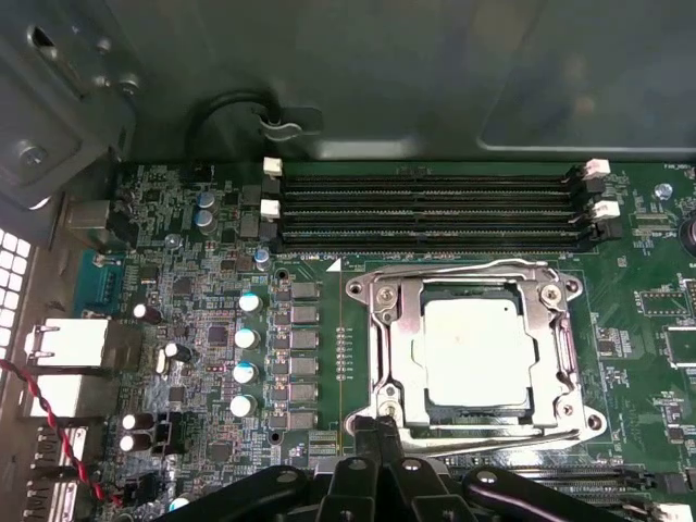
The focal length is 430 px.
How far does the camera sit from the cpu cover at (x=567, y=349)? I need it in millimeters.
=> 173
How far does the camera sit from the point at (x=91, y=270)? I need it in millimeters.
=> 181
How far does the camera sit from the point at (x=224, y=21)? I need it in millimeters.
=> 136
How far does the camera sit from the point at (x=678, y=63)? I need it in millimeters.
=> 151
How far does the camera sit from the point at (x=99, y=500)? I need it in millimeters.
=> 155
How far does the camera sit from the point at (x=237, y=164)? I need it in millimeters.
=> 205
